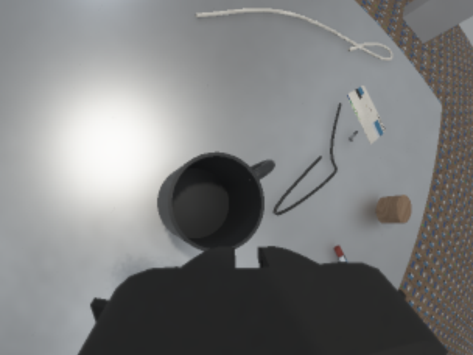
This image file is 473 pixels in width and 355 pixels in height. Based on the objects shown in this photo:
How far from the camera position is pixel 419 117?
46.8cm

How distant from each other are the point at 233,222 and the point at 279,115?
5.83 inches

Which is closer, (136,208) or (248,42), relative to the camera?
(136,208)

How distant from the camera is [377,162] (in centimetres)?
39.6

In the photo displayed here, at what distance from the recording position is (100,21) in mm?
258

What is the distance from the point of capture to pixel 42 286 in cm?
21.5

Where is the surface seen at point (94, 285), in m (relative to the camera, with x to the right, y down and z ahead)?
(-0.139, 0.111, 0.236)

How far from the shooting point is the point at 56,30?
237 millimetres

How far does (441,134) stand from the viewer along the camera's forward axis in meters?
2.020

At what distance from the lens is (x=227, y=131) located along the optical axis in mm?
306

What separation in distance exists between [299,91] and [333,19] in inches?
7.28

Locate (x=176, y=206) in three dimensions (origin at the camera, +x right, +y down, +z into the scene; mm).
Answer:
(-60, 29, 272)

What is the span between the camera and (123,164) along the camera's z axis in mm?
260

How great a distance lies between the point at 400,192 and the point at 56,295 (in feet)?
1.653

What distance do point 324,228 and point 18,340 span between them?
38.9 centimetres

